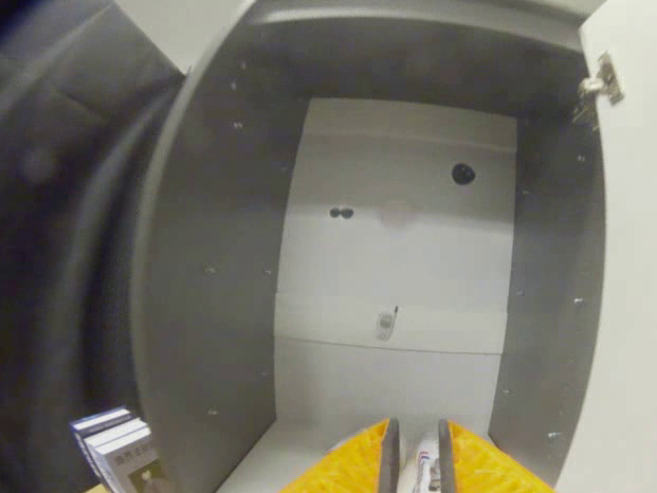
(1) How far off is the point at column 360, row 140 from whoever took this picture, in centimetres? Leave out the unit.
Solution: 51.6
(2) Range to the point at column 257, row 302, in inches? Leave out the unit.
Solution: 17.0
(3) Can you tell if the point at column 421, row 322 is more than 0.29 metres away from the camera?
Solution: yes
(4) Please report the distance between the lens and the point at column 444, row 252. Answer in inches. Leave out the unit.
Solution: 18.3
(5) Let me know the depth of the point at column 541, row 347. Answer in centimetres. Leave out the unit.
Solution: 30.2
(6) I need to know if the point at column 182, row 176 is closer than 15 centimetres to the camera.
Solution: no
